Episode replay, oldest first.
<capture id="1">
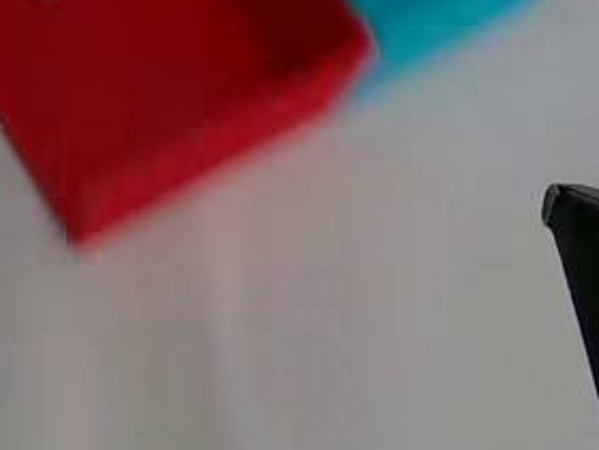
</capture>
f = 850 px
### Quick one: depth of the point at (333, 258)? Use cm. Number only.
21

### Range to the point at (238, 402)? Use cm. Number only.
19

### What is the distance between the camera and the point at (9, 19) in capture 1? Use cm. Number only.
21

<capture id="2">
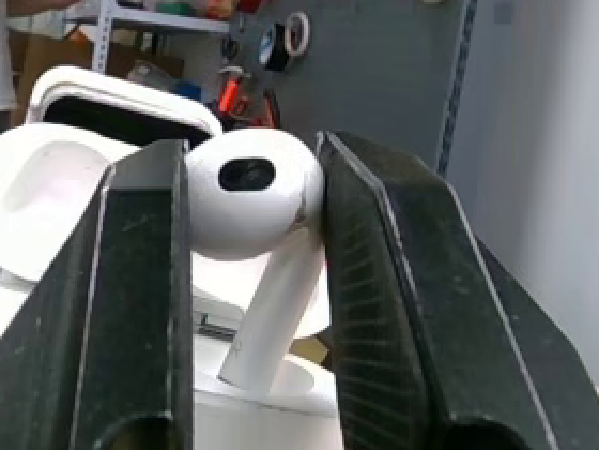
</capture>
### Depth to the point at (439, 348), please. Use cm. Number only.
6

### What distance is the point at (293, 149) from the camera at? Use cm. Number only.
10

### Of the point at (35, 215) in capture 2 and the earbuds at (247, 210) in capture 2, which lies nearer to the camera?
earbuds at (247, 210) in capture 2

